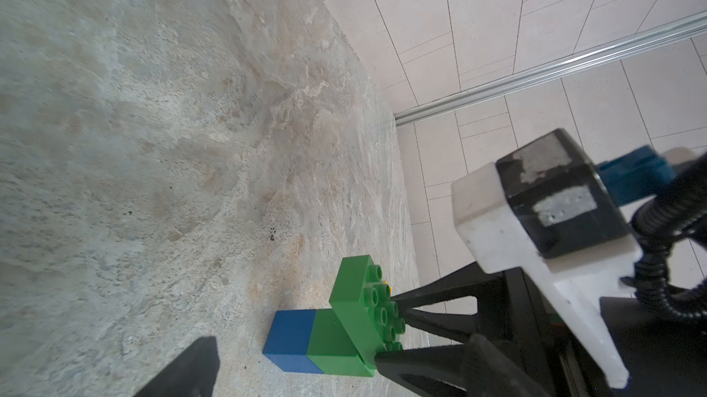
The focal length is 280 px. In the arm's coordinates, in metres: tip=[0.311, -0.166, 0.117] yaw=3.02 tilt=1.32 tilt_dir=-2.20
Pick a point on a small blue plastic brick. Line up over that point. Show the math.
Small blue plastic brick: pixel (291, 329)
Spot straight below the gripper: (148, 352)
Error right in the image: about 0.090 m
Error up in the image: about 0.016 m
Image right, in the arm's axes = (cos(yaw), sin(yaw)) = (cos(3.02), sin(3.02)) = (-0.993, 0.121)
Image up, in the arm's axes = (-sin(yaw), cos(yaw)) = (-0.121, -0.993)
Move = error right * image right + error up * image up = 0.090 * (-0.993, 0.121) + 0.016 * (-0.121, -0.993) = (-0.091, -0.005) m
Goal = tip + move = (0.311, -0.166) + (-0.091, -0.005) = (0.220, -0.171) m
Length of the move = sqrt((-0.091)^2 + (-0.005)^2) = 0.091 m
Lined up before moving (within 0.02 m)? 0.091 >= 0.02, so no
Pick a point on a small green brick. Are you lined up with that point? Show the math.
Small green brick: pixel (361, 303)
Spot straight below the gripper: (148, 352)
Error right in the image: about 0.053 m
Error up in the image: about 0.022 m
Image right, in the arm's axes = (cos(yaw), sin(yaw)) = (cos(3.02), sin(3.02)) = (-0.993, 0.121)
Image up, in the arm's axes = (-sin(yaw), cos(yaw)) = (-0.121, -0.993)
Move = error right * image right + error up * image up = 0.053 * (-0.993, 0.121) + 0.022 * (-0.121, -0.993) = (-0.055, -0.015) m
Goal = tip + move = (0.311, -0.166) + (-0.055, -0.015) = (0.256, -0.181) m
Length of the move = sqrt((-0.055)^2 + (-0.015)^2) = 0.057 m
Lined up (within 0.02 m)? 0.057 >= 0.02, so no
